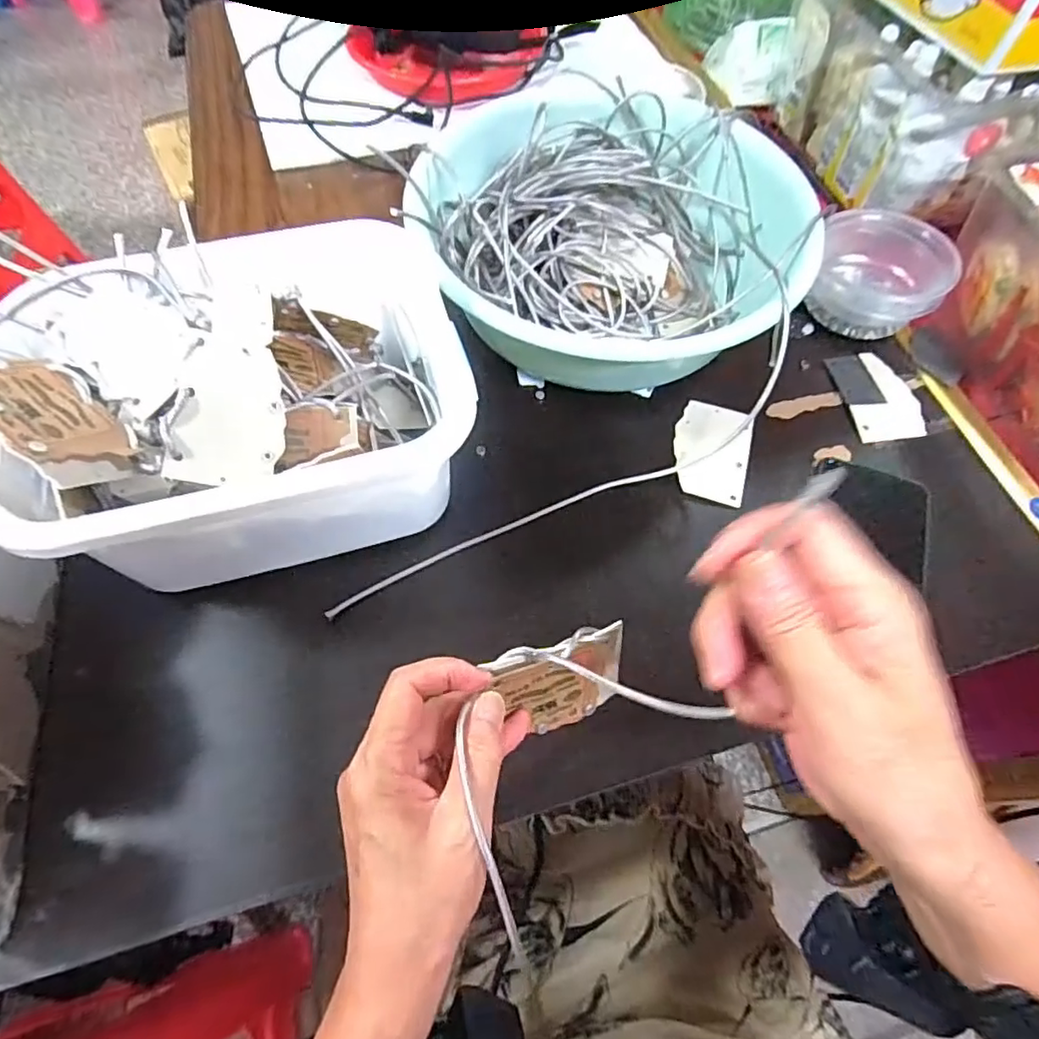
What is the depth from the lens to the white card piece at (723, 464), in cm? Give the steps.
Edge pixels: (712, 404), (712, 503)
True span across the line of sight ≈ 7.4 cm
Span in the image = 503 - 404 = 99 px
Focal length ≈ 610 px
Distance = focal length * true span / span in the image = 610 * 7.4 / 99 = 45.6 cm
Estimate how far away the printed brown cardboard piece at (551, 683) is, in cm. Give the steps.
Edge pixels: (491, 687), (622, 639)
True span across the line of sight ≈ 7.4 cm
Span in the image = sqrt((622 - 491)^2 + (687 - 639)^2) = 140 px
Distance = focal length * true span / span in the image = 610 * 7.4 / 140 = 32.2 cm
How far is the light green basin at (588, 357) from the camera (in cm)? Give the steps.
Edge pixels: (405, 223), (824, 225)
True span across the line of sight ≈ 34.0 cm
Span in the image = sqrt((824 - 405)^2 + (225 - 223)^2) = 419 px
Distance = focal length * true span / span in the image = 610 * 34.0 / 419 = 49.5 cm
